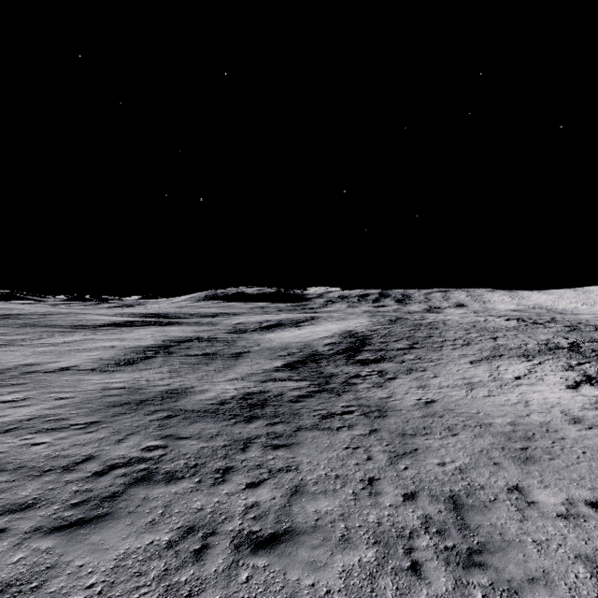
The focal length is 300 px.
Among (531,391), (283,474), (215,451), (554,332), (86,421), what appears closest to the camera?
(283,474)

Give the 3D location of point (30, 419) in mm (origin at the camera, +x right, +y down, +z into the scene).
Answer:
(-10171, 4546, 11320)

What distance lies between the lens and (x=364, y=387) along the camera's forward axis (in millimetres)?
18438

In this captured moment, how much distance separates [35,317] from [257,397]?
51.1m

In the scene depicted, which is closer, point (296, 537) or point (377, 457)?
point (296, 537)

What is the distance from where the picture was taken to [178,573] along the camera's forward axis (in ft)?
17.4

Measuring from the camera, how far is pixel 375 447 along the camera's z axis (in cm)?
1061

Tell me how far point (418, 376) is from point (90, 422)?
18.9 m

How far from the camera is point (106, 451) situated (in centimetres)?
918

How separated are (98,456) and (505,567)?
10475 mm

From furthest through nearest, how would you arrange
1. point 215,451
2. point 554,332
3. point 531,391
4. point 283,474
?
point 554,332 > point 531,391 > point 215,451 > point 283,474

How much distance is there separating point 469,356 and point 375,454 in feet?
66.7

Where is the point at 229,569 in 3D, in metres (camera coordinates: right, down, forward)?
(-1.27, 4.92, 5.43)

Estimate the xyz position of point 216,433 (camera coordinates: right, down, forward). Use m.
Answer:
(-3.03, 4.92, 10.96)

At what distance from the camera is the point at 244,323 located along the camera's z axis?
5178cm

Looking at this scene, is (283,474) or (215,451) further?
(215,451)

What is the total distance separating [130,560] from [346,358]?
21.5 meters

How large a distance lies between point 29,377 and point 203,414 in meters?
12.1

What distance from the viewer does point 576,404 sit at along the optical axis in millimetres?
15547

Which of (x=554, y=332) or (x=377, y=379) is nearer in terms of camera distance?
(x=377, y=379)

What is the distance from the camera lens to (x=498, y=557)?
609 cm

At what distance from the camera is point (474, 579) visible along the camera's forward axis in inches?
218

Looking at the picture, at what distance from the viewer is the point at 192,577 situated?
17.1ft
